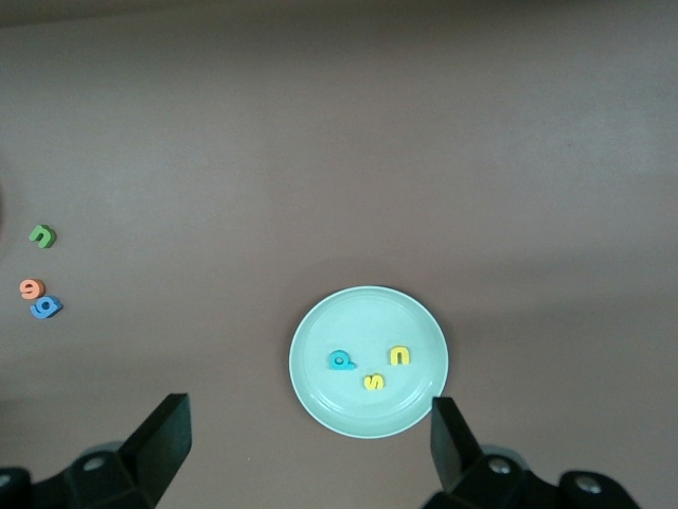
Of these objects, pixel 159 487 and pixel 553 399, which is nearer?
pixel 159 487

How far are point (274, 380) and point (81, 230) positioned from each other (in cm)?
31.7

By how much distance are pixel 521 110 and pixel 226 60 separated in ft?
1.204

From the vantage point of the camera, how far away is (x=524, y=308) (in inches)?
20.59

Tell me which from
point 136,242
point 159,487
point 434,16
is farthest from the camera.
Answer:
point 136,242

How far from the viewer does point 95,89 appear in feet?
1.661

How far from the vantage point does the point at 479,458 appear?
4.37 inches

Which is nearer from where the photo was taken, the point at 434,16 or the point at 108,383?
the point at 434,16

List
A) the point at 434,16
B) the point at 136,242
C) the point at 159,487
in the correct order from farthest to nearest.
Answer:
the point at 136,242 > the point at 434,16 > the point at 159,487

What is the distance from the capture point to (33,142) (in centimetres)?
51.4

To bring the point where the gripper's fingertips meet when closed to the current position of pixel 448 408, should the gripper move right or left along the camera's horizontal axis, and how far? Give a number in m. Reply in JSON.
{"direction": "right", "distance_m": 0.046}

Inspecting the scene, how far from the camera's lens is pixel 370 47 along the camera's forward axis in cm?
49.5

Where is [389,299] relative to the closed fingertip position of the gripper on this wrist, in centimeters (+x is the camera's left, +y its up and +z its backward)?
(-7.1, 0.5, -35.2)

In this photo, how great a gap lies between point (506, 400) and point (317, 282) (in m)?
0.293

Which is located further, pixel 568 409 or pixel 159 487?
pixel 568 409

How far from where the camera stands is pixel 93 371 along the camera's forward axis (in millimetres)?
544

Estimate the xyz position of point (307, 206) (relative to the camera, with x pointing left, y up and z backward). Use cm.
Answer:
(4.3, 6.2, -51.6)

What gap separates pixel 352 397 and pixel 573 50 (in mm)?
510

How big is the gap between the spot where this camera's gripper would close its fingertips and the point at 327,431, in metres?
0.419

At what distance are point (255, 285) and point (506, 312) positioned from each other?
0.324m

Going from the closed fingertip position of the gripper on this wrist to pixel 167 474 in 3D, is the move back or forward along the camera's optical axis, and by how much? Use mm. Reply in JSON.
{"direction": "back", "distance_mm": 33}

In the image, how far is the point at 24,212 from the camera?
0.524 metres

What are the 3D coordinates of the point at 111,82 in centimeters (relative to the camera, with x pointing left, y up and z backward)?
(28.6, 21.6, -50.5)

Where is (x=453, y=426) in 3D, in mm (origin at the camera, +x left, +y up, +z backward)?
(-34, -52, -124)

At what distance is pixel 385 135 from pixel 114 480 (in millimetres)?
466

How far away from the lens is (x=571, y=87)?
0.495m

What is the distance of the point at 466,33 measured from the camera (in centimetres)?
49.1
